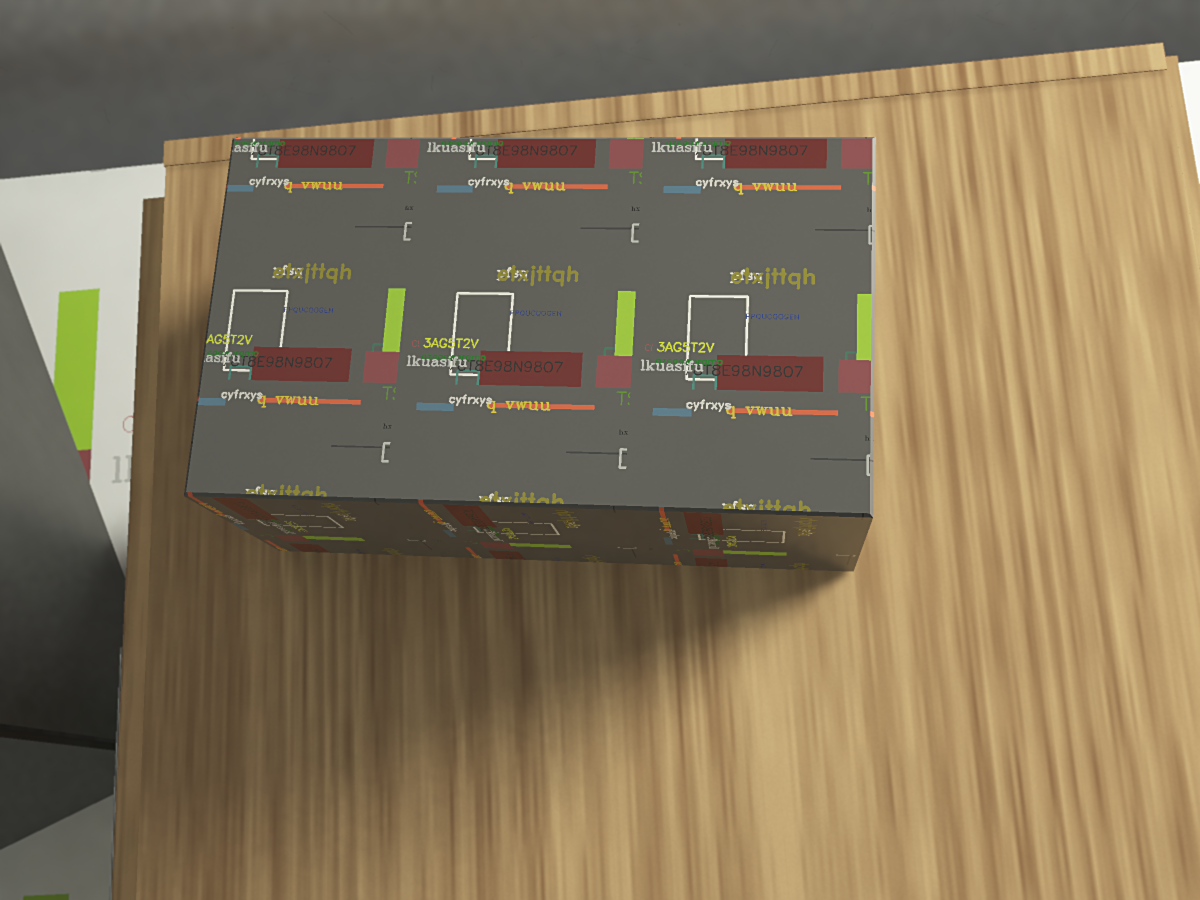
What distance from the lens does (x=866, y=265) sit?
0.317m

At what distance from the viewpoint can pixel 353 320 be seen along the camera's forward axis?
327 mm

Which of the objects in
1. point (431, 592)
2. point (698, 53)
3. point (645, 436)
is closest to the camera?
point (645, 436)

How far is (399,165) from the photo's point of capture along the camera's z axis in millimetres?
337

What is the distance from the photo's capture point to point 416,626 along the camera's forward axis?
0.376 metres

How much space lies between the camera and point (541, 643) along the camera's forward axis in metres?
0.371

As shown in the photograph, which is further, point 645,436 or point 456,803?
point 456,803

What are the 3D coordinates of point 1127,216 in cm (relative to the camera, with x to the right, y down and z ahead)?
(14.5, -6.4, 38.4)

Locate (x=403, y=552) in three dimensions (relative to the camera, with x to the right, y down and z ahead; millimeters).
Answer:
(-53, 28, 377)

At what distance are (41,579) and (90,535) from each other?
0.289 feet

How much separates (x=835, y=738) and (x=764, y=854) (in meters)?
0.034

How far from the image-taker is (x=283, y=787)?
369mm

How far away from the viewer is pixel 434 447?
31.7 centimetres

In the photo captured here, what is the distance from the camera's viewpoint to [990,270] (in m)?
0.384

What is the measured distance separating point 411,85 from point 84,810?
0.482 meters

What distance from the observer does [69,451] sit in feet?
2.494

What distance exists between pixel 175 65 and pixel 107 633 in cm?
37.4

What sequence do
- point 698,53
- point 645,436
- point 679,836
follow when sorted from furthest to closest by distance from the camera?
point 698,53
point 679,836
point 645,436

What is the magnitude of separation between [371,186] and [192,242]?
0.102m

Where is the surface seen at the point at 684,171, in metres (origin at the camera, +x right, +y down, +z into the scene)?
(0.020, -0.066, 0.328)

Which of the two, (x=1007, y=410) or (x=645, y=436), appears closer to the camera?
(x=645, y=436)

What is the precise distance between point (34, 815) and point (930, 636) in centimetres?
50.5
